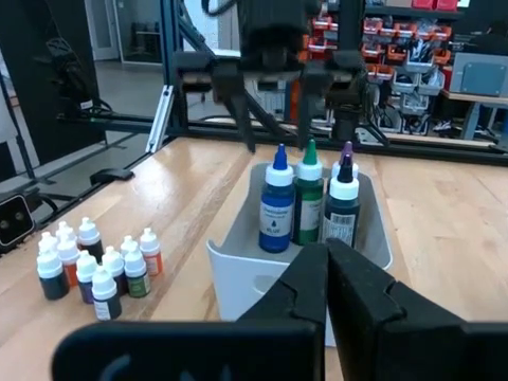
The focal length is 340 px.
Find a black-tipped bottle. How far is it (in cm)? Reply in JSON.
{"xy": [343, 205], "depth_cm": 32.7}
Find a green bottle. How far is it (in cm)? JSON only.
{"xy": [309, 168], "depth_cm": 36.3}
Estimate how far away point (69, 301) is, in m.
0.301
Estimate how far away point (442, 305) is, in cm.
32.4
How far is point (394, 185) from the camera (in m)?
0.574
